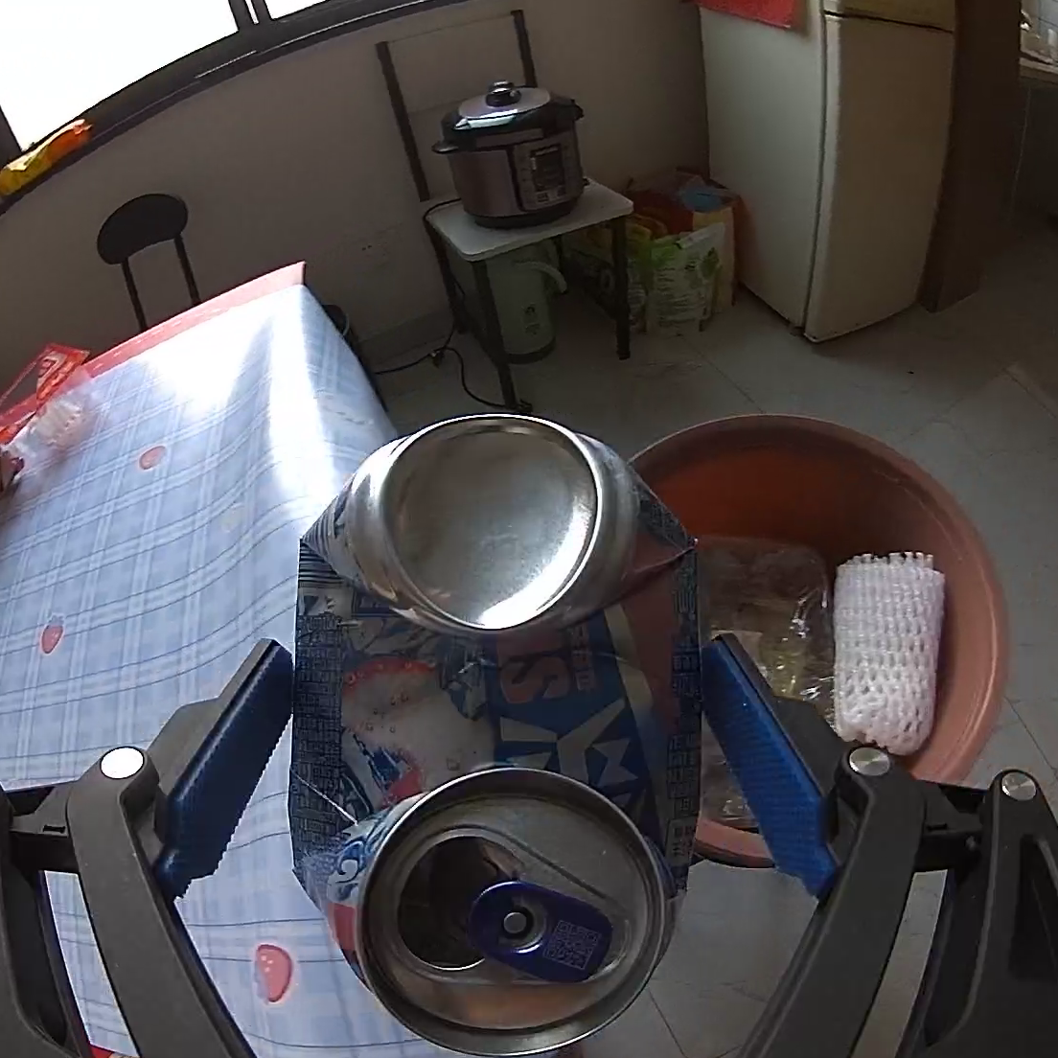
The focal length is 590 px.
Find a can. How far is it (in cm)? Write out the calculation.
Location: (488, 525)
Edges: (359, 468), (622, 583)
Size in pixels = √((622 - 359)² + (583 - 468)²) = 287 px
Real size ≈ 5.4 cm
Depth = focal length · real size / size in pixels = 590 · 5.4 / 287 = 11.1 cm
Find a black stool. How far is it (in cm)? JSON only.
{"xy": [152, 218], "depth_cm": 94.5}
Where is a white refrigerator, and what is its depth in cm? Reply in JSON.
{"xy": [829, 115], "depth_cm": 88.8}
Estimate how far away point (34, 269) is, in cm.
101.6
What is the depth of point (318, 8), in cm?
101.0
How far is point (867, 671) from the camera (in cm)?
26.6
